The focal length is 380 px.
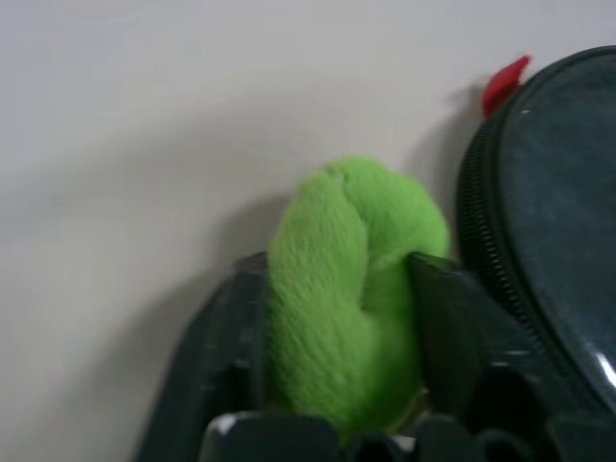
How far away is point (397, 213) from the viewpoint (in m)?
0.100

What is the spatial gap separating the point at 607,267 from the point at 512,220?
3.8 cm

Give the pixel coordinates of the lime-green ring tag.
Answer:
[352, 289]

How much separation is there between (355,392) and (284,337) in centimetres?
1.8

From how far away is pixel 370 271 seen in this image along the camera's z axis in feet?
0.302

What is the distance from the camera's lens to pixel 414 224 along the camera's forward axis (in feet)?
0.334

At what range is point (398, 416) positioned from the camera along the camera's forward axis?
0.083m

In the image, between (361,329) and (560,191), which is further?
(560,191)

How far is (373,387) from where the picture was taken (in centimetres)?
7.9

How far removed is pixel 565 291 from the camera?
11.1 cm

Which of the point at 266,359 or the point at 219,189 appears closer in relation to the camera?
the point at 266,359

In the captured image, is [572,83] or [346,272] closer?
[346,272]

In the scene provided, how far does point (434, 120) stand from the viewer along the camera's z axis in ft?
0.498

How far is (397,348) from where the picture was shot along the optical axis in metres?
0.084

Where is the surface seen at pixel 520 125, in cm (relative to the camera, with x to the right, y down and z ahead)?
(7.5, -3.8, 13.3)

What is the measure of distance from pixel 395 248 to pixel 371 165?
0.025m

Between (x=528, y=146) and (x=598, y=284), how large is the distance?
50 mm

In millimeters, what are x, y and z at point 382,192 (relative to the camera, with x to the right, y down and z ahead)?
(20, -11, 100)
